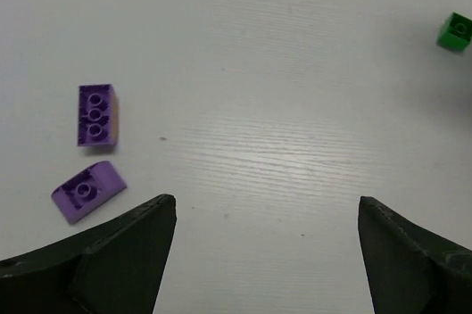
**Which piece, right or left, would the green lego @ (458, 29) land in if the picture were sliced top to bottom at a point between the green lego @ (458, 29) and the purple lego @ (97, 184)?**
Right.

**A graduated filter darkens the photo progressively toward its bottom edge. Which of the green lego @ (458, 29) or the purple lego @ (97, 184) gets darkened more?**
The purple lego.

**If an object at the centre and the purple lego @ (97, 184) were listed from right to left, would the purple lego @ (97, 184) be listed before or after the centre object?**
After.

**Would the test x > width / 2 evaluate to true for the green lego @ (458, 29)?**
Yes.

